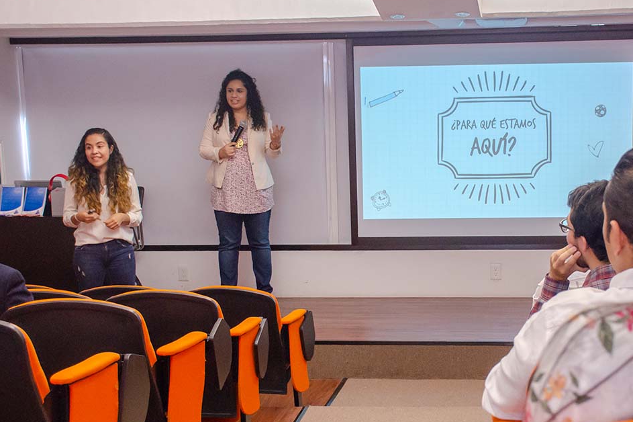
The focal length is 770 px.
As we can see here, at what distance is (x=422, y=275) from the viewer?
621cm

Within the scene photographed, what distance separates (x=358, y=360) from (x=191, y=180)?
7.77 feet

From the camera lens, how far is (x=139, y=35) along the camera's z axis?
241 inches

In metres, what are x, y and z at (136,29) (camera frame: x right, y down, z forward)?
(-1.39, -1.41, 5.91)

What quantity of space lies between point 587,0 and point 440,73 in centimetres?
159

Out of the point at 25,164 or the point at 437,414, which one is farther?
the point at 25,164

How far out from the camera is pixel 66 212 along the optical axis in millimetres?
4565

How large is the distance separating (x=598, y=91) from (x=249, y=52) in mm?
2778

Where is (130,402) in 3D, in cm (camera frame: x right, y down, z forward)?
(-58, 60, 240)

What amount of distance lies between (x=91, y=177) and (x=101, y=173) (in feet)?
0.22

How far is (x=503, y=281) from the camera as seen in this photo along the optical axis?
6117 millimetres

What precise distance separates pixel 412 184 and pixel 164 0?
247 centimetres

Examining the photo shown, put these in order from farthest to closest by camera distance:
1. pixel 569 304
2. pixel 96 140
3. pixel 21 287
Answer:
pixel 96 140
pixel 21 287
pixel 569 304

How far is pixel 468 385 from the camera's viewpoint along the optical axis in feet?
15.0

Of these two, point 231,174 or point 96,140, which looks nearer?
point 96,140

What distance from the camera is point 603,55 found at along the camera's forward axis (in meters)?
5.96

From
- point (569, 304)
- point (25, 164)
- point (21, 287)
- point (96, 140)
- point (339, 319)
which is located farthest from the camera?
point (25, 164)

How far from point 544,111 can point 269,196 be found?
226cm

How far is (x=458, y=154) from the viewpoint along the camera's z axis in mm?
6146

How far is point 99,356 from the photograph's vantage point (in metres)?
2.27

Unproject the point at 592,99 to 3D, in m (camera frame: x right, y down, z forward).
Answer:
(2.14, -0.86, 5.99)

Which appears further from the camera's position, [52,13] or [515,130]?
[515,130]

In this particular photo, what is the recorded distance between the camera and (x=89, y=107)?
6.46 meters
